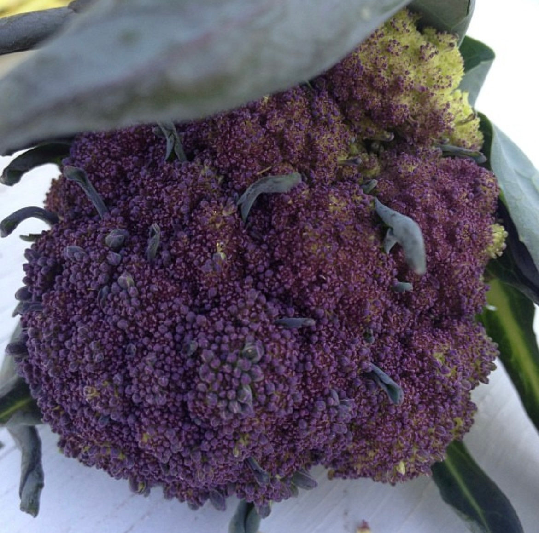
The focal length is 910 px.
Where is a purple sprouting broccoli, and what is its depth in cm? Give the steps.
Position in the image: (271, 286)
Endpoints: (52, 425), (478, 146)
Size in pixels = √((478 − 52)² + (425 − 146)²) = 509 px
True size ≈ 14.9 cm
Depth = focal length × true size / size in pixels = 910 × 14.9 / 509 = 26.6 cm
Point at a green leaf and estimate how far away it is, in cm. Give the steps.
Position in the image: (29, 467)
Endpoints: (26, 425), (33, 516)
Size in pixels = √((33 − 26)² + (516 − 425)²) = 91 px
True size ≈ 2.9 cm
Depth = focal length × true size / size in pixels = 910 × 2.9 / 91 = 29.0 cm
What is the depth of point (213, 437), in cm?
25.6
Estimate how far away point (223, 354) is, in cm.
24.6
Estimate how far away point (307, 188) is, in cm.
26.3
